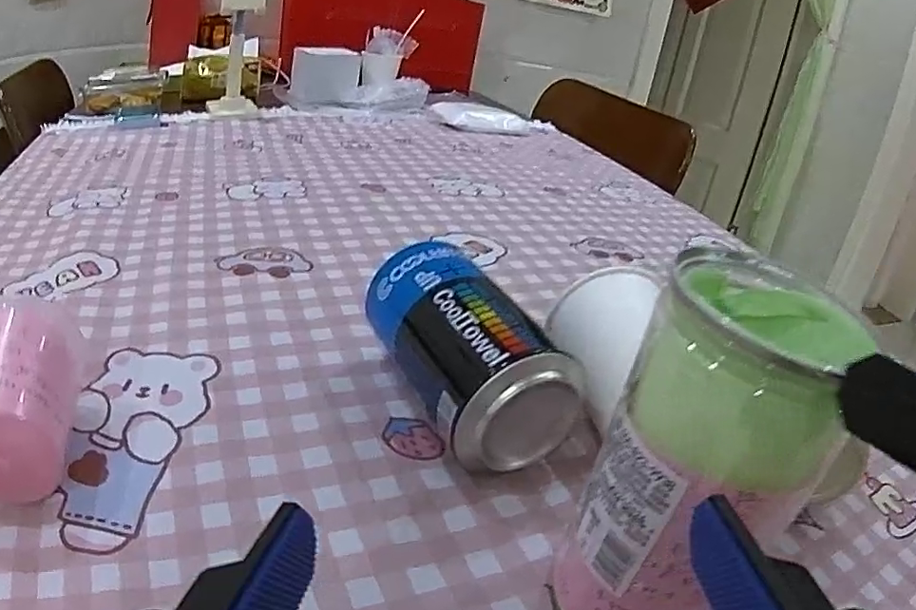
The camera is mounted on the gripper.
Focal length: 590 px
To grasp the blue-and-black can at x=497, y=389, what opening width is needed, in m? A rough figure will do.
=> About 0.06 meters
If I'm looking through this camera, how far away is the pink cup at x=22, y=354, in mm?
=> About 176 millimeters
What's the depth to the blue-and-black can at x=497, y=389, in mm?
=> About 222 millimeters
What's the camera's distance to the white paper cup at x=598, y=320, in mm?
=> About 285 millimeters
